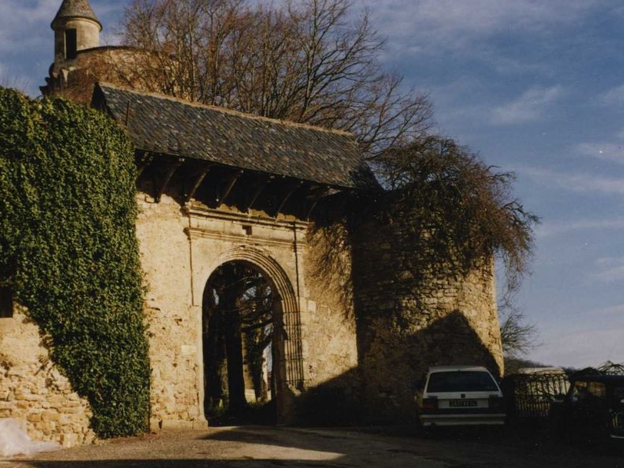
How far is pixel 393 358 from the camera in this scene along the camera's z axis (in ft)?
59.9

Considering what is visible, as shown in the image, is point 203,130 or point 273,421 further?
point 273,421

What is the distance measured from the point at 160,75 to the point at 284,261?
34.0 ft

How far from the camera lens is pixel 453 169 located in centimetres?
1878

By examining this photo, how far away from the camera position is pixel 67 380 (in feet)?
42.6

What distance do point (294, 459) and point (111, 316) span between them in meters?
4.98

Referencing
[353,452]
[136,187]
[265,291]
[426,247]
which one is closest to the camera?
[353,452]

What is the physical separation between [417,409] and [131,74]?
16.5m

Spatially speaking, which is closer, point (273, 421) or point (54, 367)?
point (54, 367)

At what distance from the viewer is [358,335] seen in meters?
18.9

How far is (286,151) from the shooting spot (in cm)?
1866

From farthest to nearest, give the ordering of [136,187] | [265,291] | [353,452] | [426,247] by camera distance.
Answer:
1. [265,291]
2. [426,247]
3. [136,187]
4. [353,452]

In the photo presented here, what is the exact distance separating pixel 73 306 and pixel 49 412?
187 centimetres

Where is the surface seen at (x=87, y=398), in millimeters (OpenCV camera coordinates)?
(-3977, 2910, 13162)

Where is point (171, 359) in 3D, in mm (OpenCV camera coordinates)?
(-2891, 2583, 15413)

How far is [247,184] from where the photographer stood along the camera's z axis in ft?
58.0

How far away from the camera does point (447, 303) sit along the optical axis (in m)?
18.3

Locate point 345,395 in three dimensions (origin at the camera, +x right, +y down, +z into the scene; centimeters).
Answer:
(81, 390, 1823)

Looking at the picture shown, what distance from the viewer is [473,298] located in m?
18.5

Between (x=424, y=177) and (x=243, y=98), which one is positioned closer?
(x=424, y=177)

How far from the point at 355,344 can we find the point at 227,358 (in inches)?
185

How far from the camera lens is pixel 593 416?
12.3 m

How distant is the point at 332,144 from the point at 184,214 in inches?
218
